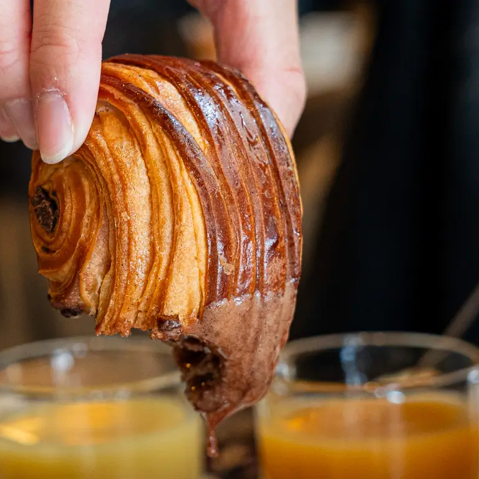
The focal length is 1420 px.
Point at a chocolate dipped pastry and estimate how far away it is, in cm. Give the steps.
Pixel: (178, 222)
Endpoints: (131, 55), (212, 446)
Apparent size = √((212 - 131)² + (446 - 55)²) = 399 px
Actual size ≈ 8.6 cm
Depth = focal length × actual size / apparent size = 1420 × 8.6 / 399 = 30.6 cm
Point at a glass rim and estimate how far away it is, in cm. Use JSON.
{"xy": [75, 391], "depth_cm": 41.6}
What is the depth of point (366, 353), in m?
0.428
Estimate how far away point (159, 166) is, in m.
0.301
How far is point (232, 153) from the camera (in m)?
0.305
